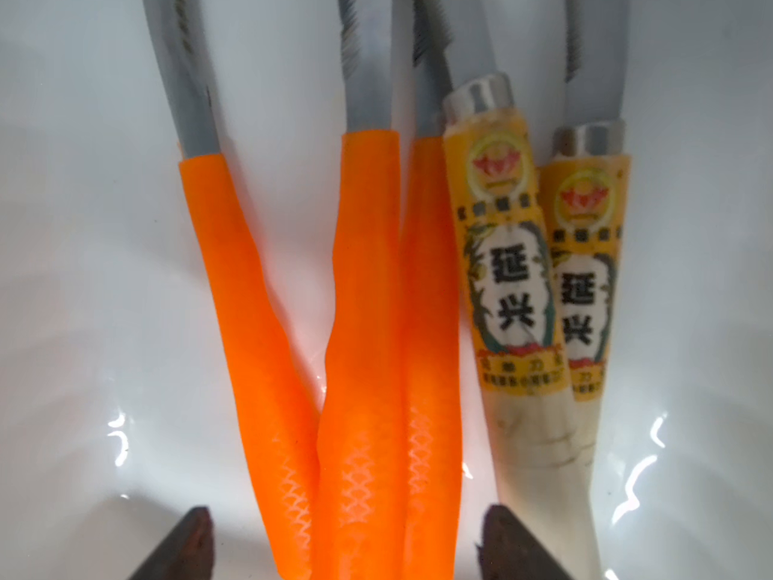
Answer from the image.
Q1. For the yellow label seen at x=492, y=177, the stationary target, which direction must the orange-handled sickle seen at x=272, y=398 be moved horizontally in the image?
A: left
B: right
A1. B

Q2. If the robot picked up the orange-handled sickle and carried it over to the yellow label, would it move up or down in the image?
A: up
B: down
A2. A

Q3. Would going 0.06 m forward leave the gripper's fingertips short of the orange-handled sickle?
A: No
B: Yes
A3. A

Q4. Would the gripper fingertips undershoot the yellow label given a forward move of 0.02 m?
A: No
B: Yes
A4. B

